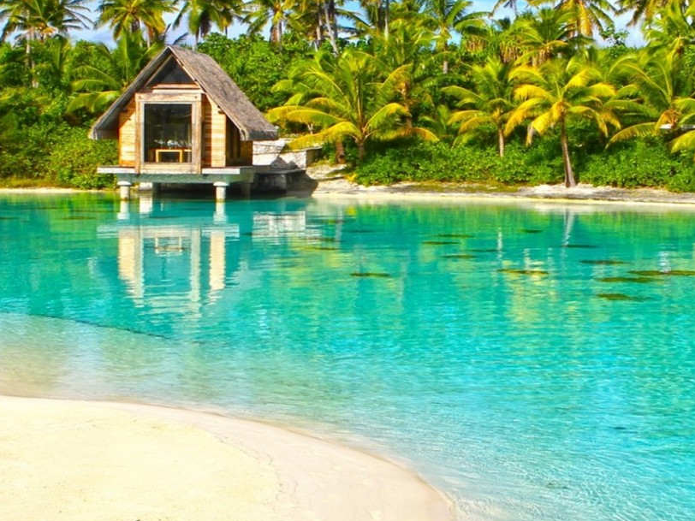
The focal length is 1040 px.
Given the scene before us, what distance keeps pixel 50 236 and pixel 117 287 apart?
27.0 feet

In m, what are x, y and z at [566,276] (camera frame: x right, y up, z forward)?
(3.18, -0.23, 14.98)

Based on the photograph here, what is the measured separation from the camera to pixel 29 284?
1474cm

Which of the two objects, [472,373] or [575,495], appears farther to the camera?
[472,373]

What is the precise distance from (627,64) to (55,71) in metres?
21.6

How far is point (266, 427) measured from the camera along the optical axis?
6955 millimetres

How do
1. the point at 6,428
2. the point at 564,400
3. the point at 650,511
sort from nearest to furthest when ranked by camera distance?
the point at 650,511, the point at 6,428, the point at 564,400

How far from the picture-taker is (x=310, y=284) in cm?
1450

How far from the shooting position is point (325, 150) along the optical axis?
39.6m

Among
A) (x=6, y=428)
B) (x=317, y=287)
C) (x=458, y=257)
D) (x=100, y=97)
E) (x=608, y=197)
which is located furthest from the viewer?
(x=100, y=97)

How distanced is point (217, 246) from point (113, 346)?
32.4ft

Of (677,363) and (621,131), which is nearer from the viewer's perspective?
(677,363)

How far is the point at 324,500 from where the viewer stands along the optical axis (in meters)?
5.29

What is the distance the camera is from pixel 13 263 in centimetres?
1728

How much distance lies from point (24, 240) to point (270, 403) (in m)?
14.5

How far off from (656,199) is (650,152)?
9.27 ft

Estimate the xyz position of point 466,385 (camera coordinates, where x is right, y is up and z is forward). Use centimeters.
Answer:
(95, -99, 834)

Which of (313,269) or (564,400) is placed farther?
(313,269)

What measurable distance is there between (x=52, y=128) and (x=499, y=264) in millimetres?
25717

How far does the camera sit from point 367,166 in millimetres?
36724

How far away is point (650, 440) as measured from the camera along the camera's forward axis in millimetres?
6673

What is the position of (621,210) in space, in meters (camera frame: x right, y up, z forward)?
(7.59, 1.39, 28.30)

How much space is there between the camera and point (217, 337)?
10.5 m
